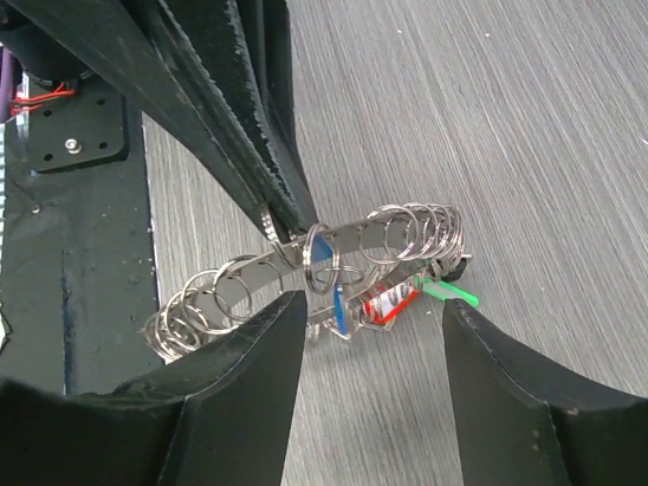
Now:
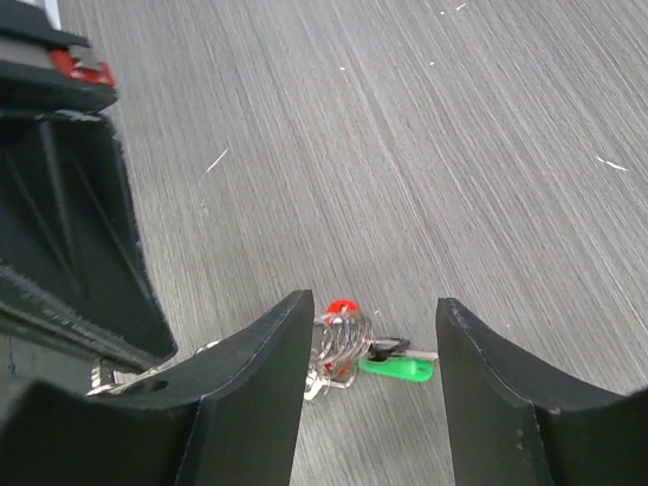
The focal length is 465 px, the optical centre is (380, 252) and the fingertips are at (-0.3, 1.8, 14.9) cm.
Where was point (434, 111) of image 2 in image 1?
[486, 81]
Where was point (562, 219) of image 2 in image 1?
[603, 194]
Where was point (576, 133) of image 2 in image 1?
[623, 114]
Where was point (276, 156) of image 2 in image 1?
[329, 108]
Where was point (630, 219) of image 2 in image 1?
out of view
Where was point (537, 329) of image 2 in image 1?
[570, 295]
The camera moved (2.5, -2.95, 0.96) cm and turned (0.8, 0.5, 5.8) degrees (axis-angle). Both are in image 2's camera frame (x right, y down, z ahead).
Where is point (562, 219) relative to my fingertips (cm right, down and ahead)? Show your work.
In image 1: (603, 194)
Lens distortion: small
With the camera's turn undone = (603, 194) rotated by (-0.8, -0.5, -5.8) degrees = (591, 179)
Parallax in y = 179 - 219 = -40 px
Pixels from centre = 179 - 252 = -73 px
Depth = (focal length * move down - pixels from centre * move ahead) / parallax = (465 * (-2.95) - (-73) * 0.96) / (-40) = (-1371.75 - (-70.08)) / (-40) = -1301.67 / (-40) = 32.5 cm
Right of the camera = (x - centre x) * depth / focal length = (562 - 380) * 32.5 / 465 = 12.7 cm
Down from the camera = (y - centre y) * depth / focal length = (219 - 252) * 32.5 / 465 = -2.3 cm
Offset = (right, down, depth) - fingertips = (12.7, -2.3, 32.5) - (-0.3, 1.8, 14.9) = (13.0, -4.1, 17.6) cm
If I closed now, would that point be between the fingertips? no
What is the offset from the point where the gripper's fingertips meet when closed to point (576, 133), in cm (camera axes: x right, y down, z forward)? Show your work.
In image 1: (623, 114)
Lens distortion: small
With the camera's turn undone = (623, 114) rotated by (-0.8, -0.5, -5.8) degrees = (602, 98)
Parallax in y = 98 - 133 = -35 px
Pixels from centre = 98 - 252 = -154 px
Depth = (focal length * move down - pixels from centre * move ahead) / parallax = (465 * (-2.95) - (-154) * 0.96) / (-35) = (-1371.75 - (-147.84)) / (-35) = -1223.91 / (-35) = 35.0 cm
Right of the camera ≈ 14.9 cm
Down from the camera ≈ -9.0 cm
Offset = (right, down, depth) - fingertips = (14.9, -9.0, 35.0) - (-0.3, 1.8, 14.9) = (15.2, -10.8, 20.1) cm
If I closed now, would that point be between the fingertips? no
